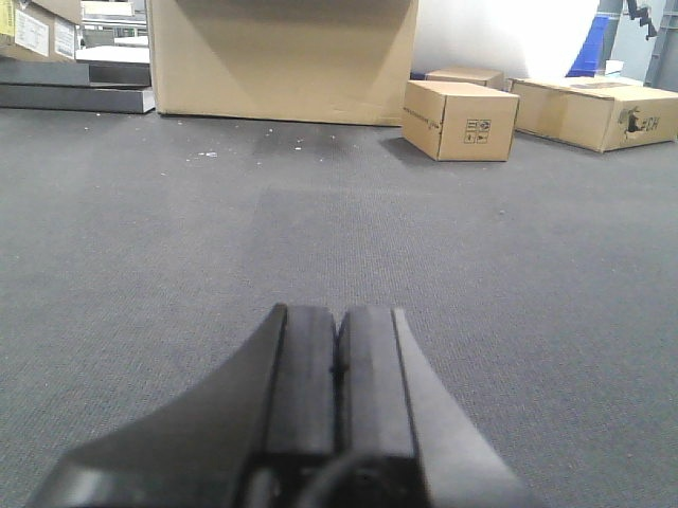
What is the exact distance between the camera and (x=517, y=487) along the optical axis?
2.61 inches

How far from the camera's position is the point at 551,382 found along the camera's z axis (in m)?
0.316

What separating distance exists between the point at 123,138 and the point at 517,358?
63.2cm

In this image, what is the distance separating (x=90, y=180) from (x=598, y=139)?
745 millimetres

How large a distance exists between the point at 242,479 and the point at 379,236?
0.442m

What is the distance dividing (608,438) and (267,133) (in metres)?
0.658

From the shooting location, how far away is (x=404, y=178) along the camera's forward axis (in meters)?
0.666

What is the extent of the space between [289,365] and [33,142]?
0.742 metres

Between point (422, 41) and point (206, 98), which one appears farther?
point (422, 41)

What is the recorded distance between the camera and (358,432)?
0.078m

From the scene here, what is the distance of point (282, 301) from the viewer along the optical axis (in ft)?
1.252

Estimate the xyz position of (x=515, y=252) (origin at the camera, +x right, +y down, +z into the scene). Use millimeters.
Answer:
(173, 20, 481)

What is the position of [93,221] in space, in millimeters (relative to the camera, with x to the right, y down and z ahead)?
(-215, -8, 487)

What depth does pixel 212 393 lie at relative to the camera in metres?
0.084

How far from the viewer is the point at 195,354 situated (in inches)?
12.51

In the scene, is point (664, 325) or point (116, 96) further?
point (116, 96)

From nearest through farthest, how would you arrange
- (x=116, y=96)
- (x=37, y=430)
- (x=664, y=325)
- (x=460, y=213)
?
(x=37, y=430)
(x=664, y=325)
(x=460, y=213)
(x=116, y=96)

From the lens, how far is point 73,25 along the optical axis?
1.034 meters

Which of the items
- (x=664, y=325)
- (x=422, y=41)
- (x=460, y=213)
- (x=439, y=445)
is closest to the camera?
(x=439, y=445)

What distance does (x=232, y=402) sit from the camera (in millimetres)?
80

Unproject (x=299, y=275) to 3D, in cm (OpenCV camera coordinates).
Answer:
(-2.2, 3.6, 41.7)

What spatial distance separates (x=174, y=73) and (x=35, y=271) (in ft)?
1.821

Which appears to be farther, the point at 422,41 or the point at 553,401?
the point at 422,41
